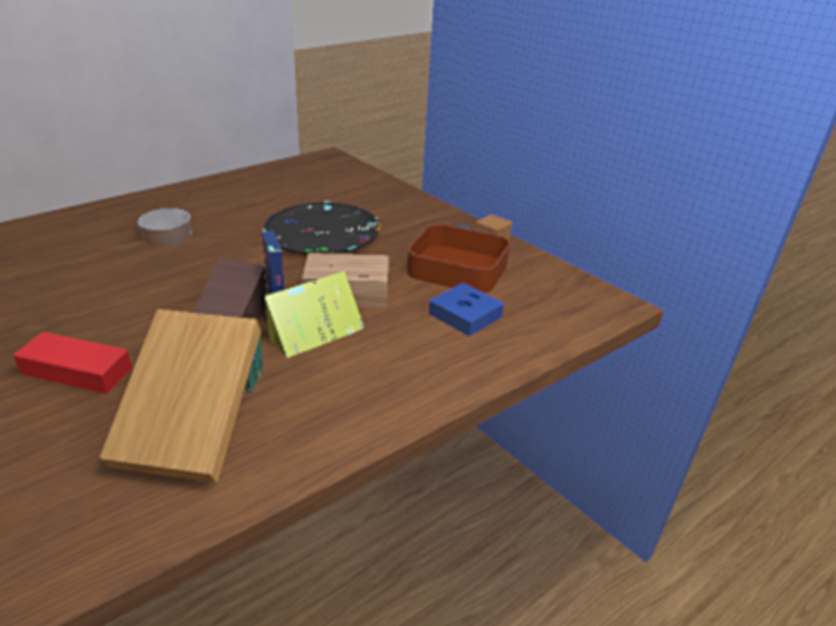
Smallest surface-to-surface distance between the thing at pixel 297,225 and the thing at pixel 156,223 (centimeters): 11.4cm
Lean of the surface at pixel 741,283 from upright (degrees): 0°
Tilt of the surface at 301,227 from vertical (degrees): 90°
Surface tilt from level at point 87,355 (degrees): 0°
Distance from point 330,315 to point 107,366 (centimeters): 26.1cm
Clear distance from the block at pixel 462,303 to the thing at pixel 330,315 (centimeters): 9.0cm
